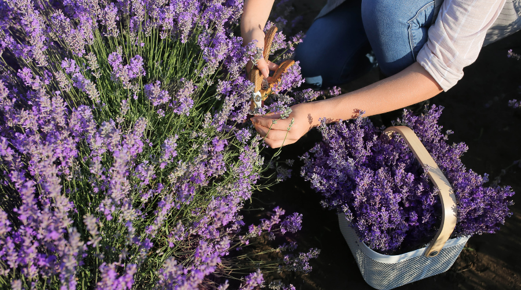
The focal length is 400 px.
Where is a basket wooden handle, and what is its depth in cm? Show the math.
Position in the image: (437, 182)
Edges: (408, 127), (448, 237)
Span in the image = √((448 − 408)² + (237 − 127)²) = 117 px
Actual span ≈ 23.0 cm
Depth = focal length × actual span ÷ span in the image = 400 × 23.0 ÷ 117 = 78.6 cm
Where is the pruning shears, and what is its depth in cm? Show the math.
Position in the image: (259, 78)
Edges: (253, 109), (276, 27)
Span in the image = √((276 − 253)² + (109 − 27)²) = 85 px
Actual span ≈ 17.9 cm
Depth = focal length × actual span ÷ span in the image = 400 × 17.9 ÷ 85 = 84.2 cm
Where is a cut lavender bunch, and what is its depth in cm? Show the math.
Position in the image: (398, 184)
Edges: (303, 156), (509, 213)
Span in the image = √((509 − 303)² + (213 − 156)²) = 214 px
Actual span ≈ 45.7 cm
Depth = focal length × actual span ÷ span in the image = 400 × 45.7 ÷ 214 = 85.4 cm
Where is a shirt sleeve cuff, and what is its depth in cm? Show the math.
Position in the image: (438, 69)
Edges: (419, 52), (455, 84)
Span in the image = √((455 − 419)² + (84 − 52)²) = 48 px
Actual span ≈ 10.3 cm
Depth = focal length × actual span ÷ span in the image = 400 × 10.3 ÷ 48 = 85.8 cm
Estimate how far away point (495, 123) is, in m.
1.230
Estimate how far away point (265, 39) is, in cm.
88.3
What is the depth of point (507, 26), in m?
0.952
